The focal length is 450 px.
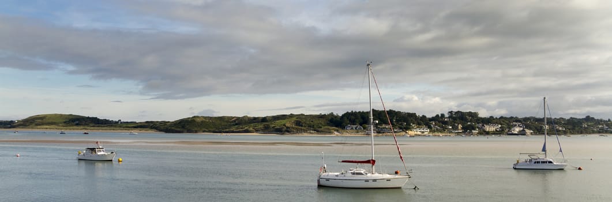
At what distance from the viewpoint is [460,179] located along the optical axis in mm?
54125

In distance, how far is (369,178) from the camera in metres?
44.8

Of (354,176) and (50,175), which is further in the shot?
(50,175)

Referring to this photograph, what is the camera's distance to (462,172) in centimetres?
6134

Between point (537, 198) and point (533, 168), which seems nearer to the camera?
point (537, 198)

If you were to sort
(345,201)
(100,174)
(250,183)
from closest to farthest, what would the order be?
1. (345,201)
2. (250,183)
3. (100,174)

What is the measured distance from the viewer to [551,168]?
6581 cm

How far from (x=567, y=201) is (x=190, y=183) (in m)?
38.1

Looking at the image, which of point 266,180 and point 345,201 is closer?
point 345,201

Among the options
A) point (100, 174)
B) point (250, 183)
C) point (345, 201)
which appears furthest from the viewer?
point (100, 174)

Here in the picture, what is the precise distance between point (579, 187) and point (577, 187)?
0.41 metres

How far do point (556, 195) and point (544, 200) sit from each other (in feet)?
12.9

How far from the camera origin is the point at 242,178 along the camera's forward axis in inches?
2141

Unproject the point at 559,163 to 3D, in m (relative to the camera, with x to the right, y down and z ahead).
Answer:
(36.91, 9.12, 65.75)

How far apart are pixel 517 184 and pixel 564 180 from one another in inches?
353

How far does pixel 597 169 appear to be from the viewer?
67.6 m

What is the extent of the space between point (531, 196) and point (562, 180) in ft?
50.6

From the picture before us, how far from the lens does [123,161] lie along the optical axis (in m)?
77.6

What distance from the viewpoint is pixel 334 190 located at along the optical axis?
45562 millimetres

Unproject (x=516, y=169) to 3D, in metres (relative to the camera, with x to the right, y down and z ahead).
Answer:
(30.95, 10.05, 66.31)

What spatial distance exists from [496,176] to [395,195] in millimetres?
21893

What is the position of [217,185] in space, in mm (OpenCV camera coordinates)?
(-9687, 9216, 49188)

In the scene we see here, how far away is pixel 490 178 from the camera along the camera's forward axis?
5619cm
